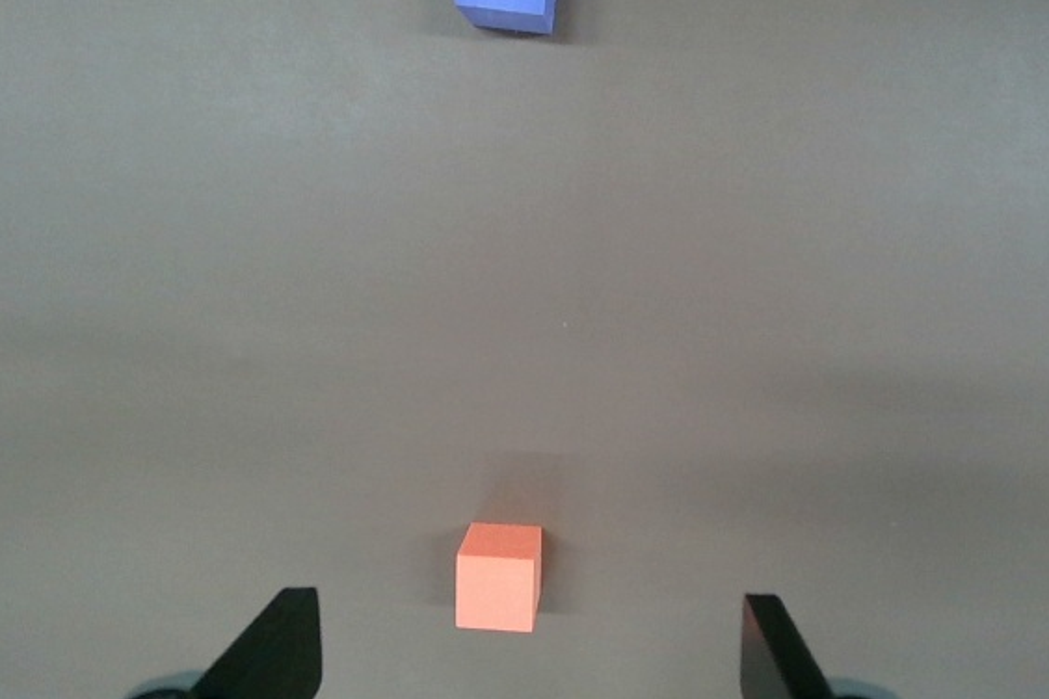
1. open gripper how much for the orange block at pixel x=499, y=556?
65 mm
